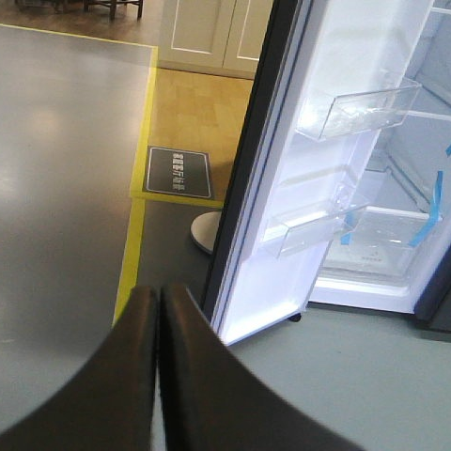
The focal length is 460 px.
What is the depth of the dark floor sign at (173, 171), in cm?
214.2
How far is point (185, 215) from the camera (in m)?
1.812
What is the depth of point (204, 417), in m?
0.064
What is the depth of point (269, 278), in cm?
115.2
